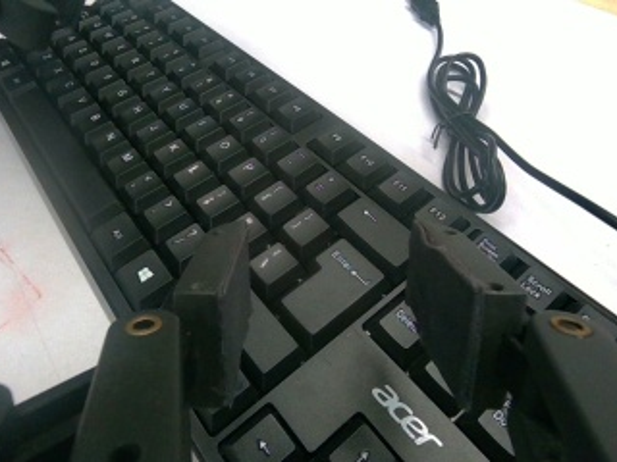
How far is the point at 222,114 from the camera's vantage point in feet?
0.65

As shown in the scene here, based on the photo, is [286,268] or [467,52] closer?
[286,268]

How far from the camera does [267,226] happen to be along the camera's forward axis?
16.4cm

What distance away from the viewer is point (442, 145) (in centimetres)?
21.7

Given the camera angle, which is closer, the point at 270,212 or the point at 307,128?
the point at 270,212

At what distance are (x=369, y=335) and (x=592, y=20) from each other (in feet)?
0.96

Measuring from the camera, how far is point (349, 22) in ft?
0.96

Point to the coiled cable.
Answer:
(467, 145)

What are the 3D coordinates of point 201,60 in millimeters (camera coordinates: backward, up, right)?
(-235, 97, -61)

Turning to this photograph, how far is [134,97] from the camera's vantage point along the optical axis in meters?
0.21

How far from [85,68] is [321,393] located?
21.6 cm

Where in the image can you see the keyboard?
[174, 124]

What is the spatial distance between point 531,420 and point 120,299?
0.13 m

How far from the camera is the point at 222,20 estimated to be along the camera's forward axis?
0.975 feet

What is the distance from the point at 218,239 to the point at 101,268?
8.8cm

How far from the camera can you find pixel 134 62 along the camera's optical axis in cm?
23.0

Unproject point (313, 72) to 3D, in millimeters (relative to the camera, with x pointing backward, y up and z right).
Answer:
(-257, 98, 3)

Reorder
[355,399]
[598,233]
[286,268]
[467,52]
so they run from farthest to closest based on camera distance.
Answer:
[467,52]
[598,233]
[286,268]
[355,399]

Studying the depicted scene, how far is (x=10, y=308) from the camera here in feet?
0.53
